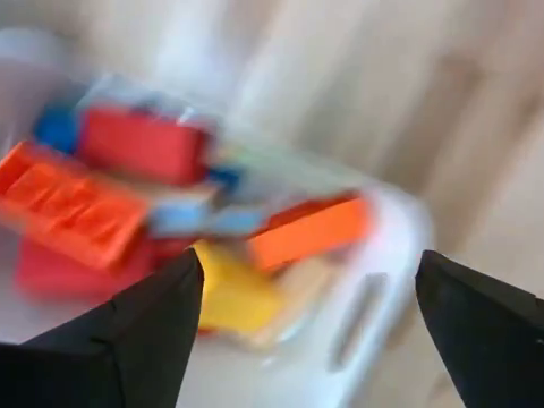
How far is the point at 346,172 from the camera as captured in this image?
229 millimetres

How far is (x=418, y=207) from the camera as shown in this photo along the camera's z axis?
237 millimetres

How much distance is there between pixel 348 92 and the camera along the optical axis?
0.709 ft

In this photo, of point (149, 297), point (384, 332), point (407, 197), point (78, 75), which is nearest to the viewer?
point (149, 297)

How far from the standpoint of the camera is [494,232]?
24.4 centimetres

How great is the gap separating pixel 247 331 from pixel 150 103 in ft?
0.482

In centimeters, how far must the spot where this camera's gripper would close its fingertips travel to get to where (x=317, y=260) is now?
12.5

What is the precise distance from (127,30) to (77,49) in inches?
1.18

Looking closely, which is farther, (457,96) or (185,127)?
(457,96)

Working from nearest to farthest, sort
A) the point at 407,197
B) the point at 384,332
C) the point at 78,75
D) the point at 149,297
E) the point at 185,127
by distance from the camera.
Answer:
the point at 149,297 < the point at 185,127 < the point at 78,75 < the point at 407,197 < the point at 384,332

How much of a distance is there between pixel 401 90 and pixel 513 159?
8.8cm

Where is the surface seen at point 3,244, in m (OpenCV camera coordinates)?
(-0.146, 0.022, 0.198)

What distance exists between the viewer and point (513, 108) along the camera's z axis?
22.3cm

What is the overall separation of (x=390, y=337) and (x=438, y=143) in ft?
0.457

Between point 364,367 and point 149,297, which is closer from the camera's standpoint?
point 149,297

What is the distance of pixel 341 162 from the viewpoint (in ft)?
0.744

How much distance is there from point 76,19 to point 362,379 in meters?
0.297

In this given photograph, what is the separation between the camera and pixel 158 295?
77 mm

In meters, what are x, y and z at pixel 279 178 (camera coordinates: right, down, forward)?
(0.005, -0.016, 0.228)

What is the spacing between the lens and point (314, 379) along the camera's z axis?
261mm

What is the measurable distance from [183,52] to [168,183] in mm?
78

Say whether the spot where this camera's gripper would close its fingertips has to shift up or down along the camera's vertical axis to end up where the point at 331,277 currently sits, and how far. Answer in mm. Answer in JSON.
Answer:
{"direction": "down", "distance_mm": 28}

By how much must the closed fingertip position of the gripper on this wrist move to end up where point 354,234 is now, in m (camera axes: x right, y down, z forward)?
(0.031, -0.005, 0.079)

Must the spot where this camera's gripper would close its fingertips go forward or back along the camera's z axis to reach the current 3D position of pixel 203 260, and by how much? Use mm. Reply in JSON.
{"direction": "forward", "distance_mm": 79}

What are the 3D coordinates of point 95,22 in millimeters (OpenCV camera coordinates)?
(-96, -99, 200)

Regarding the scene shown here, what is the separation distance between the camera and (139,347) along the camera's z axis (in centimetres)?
6.7

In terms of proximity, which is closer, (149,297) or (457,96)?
(149,297)
